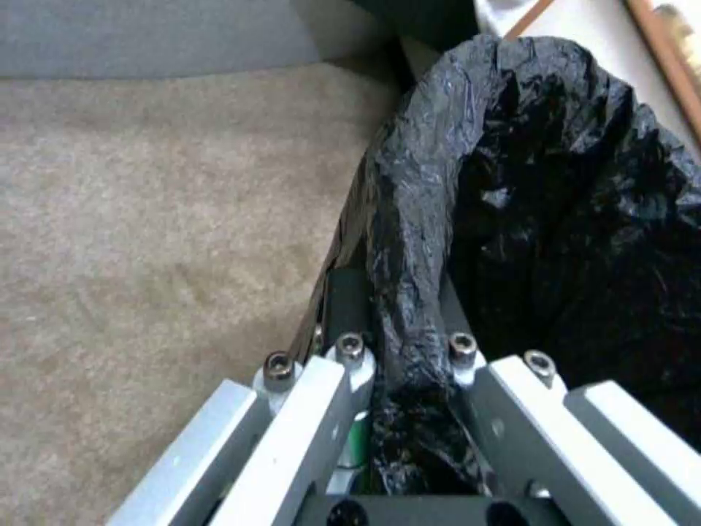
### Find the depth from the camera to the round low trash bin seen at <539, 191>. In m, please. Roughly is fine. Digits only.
0.18

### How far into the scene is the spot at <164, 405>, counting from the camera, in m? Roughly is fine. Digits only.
0.34

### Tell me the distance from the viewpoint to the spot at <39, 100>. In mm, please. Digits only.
349

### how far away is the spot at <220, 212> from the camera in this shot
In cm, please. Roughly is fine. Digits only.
45

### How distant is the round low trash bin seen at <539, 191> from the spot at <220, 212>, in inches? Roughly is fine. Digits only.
15

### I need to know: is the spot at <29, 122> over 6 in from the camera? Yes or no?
Yes.

